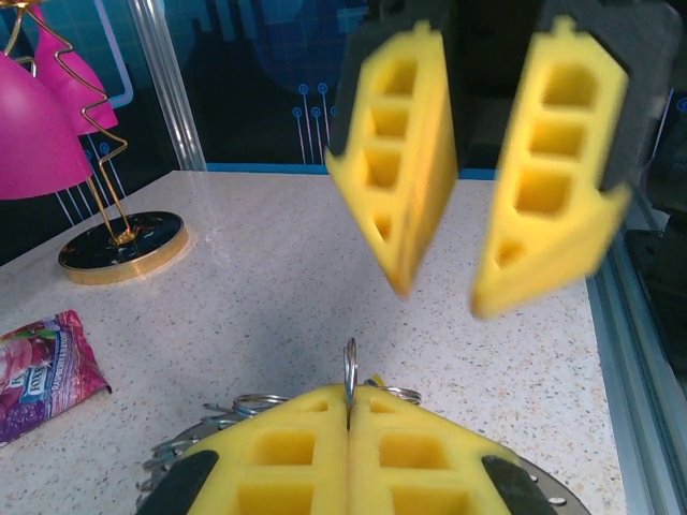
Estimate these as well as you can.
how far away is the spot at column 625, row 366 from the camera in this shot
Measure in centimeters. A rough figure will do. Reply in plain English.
Relative to the camera, the spot at column 625, row 366 sits at a depth of 31 centimeters.
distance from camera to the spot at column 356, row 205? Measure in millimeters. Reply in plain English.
The spot at column 356, row 205 sits 105 millimeters from the camera.
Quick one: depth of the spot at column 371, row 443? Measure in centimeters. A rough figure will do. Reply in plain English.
The distance between the lens and the spot at column 371, row 443 is 7 centimeters.
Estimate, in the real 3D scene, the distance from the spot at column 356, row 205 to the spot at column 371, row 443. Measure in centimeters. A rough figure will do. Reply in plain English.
As the crow flies, the spot at column 356, row 205 to the spot at column 371, row 443 is 6 centimeters.
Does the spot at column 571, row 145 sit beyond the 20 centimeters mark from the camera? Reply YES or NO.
NO
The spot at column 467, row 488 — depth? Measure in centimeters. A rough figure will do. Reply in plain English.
The camera is separated from the spot at column 467, row 488 by 6 centimeters.
